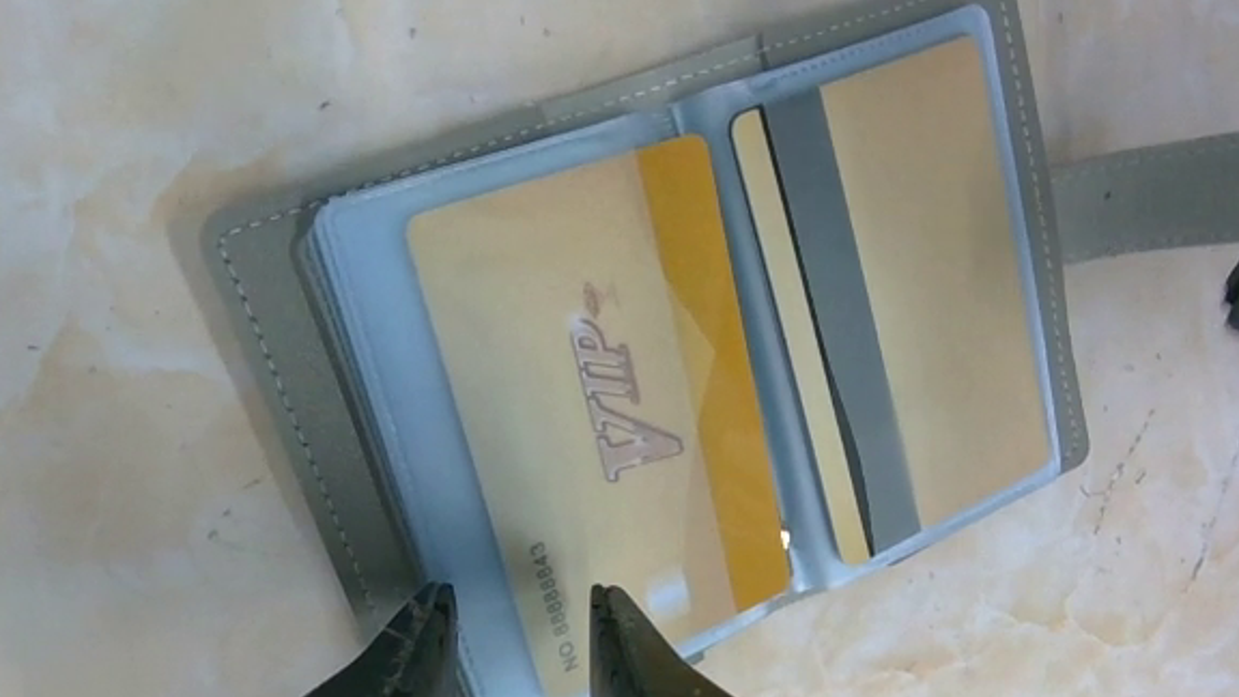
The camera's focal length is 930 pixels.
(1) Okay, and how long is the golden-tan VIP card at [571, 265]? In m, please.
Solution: Approximately 0.083 m.
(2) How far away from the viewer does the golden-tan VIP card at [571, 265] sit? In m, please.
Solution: The camera is 0.148 m from the golden-tan VIP card at [571, 265].
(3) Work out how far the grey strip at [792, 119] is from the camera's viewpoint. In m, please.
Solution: 0.157 m, roughly.
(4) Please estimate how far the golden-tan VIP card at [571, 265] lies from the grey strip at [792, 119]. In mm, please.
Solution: Straight line: 48 mm.
